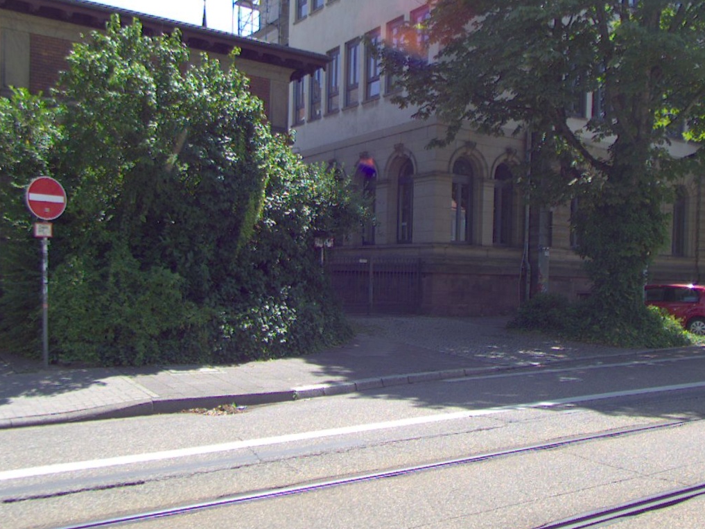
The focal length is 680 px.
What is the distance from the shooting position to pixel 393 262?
24.3 m

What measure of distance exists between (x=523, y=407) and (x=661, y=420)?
1.35 metres

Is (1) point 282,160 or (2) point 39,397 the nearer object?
(2) point 39,397

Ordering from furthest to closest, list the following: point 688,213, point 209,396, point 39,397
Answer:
point 688,213
point 209,396
point 39,397

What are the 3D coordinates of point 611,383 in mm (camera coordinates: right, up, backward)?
(3441, -1535, -9185)

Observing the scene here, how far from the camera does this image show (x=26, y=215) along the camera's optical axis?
1173 cm

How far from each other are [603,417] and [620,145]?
1215 centimetres

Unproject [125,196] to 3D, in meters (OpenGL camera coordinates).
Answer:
(-3.87, 1.10, -11.50)

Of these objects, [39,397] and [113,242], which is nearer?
[39,397]

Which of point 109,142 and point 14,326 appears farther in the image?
point 14,326

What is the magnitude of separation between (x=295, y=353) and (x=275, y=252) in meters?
3.11

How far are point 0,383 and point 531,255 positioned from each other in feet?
65.9

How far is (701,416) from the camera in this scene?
7205 millimetres

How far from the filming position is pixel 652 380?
31.3 ft

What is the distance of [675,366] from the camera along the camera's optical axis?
11.5 meters

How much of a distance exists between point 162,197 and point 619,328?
11.5 m

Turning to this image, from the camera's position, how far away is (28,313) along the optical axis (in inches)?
452

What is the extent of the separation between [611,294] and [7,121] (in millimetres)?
14611

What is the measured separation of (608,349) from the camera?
46.9 ft

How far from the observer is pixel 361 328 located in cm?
1538

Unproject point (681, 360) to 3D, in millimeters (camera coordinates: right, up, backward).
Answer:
(5833, -1639, -12292)

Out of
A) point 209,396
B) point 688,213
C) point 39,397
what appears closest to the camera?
point 39,397

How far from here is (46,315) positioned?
10568 mm
